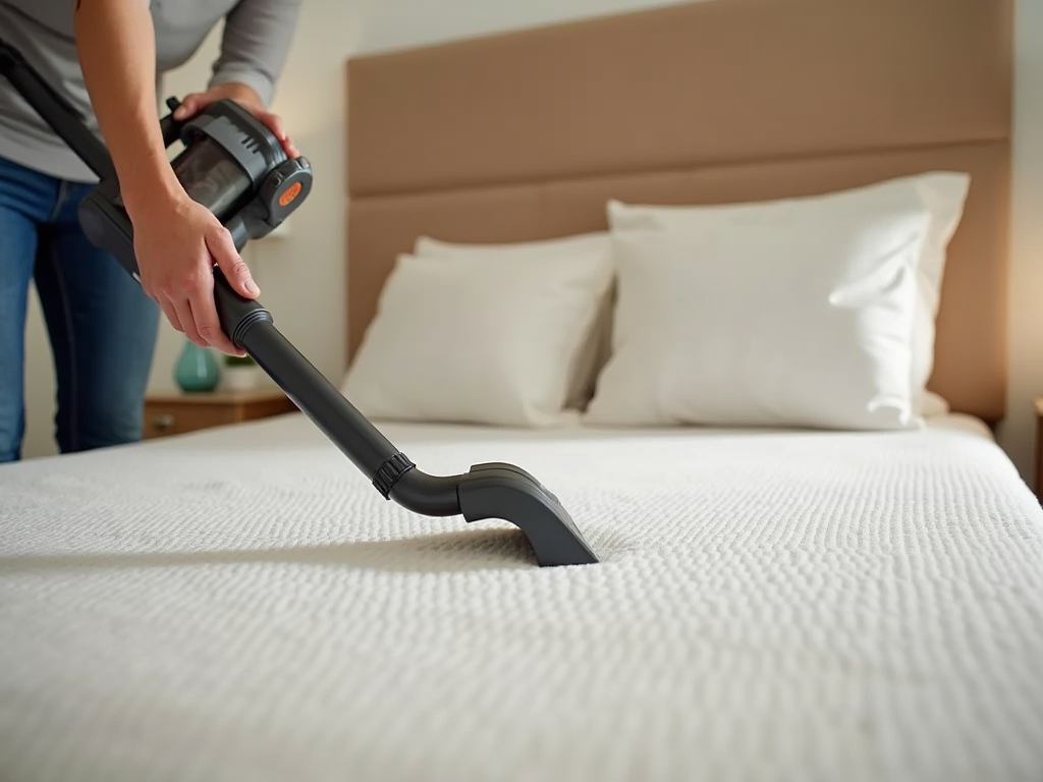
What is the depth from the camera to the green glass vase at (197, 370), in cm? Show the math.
Edges: (189, 341), (189, 393)
Physical size across the line of sight ≈ 15.4 cm
Apparent size = 393 − 341 = 52 px
Focal length ≈ 870 px
Depth = focal length × physical size / apparent size = 870 × 15.4 / 52 = 257.7 cm
